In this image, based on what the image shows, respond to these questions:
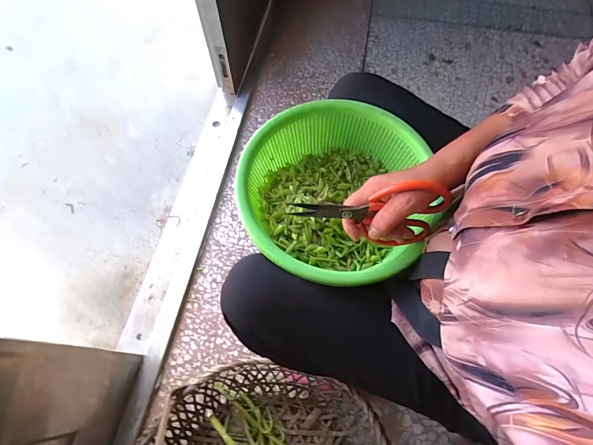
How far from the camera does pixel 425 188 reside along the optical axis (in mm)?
349

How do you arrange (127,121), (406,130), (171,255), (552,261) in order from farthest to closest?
(127,121) → (171,255) → (406,130) → (552,261)

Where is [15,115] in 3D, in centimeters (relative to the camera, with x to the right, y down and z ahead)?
(-93.6, -35.7, 110.1)

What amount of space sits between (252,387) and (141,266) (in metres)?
0.428

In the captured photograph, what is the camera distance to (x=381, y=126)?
51.4 cm

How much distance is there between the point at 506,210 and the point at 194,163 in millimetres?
895

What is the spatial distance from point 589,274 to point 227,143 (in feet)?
3.075

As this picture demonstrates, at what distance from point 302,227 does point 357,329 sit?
0.155 metres

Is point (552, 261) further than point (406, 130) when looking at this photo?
No

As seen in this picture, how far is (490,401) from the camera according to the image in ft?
0.772

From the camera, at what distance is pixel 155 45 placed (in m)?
1.293

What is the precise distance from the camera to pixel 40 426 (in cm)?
60.8

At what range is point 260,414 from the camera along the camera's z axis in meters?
0.690

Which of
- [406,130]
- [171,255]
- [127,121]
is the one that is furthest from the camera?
[127,121]

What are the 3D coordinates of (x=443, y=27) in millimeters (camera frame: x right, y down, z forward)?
(589, -780, 1322)

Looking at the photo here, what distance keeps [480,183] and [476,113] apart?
0.956 meters

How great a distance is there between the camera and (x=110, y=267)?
87.1 cm

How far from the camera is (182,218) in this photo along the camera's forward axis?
3.045 ft

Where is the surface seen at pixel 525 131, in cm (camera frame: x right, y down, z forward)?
(19.9, -7.9, 28.7)

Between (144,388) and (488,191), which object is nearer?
(488,191)

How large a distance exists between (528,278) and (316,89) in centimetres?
100.8

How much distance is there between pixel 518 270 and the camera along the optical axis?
0.784 feet
